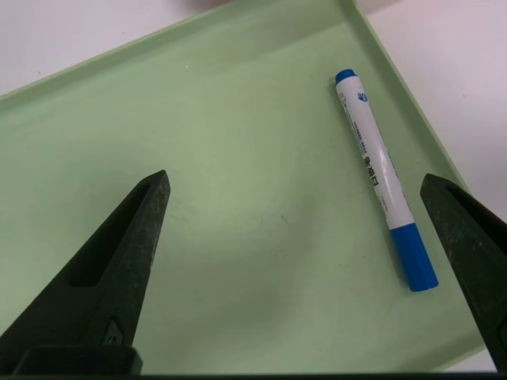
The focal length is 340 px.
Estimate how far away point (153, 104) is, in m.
0.24
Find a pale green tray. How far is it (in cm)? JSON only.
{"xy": [91, 132], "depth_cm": 23.2}
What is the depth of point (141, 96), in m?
0.24
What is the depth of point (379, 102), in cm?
23.3
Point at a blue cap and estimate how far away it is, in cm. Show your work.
Location: (414, 257)
Edges: (403, 225), (425, 289)
Apparent size = √((425 - 403)² + (289 - 225)²) = 68 px
Physical size ≈ 3.8 cm
Distance from the camera = focal length · physical size / apparent size = 340 · 3.8 / 68 = 19.0 cm
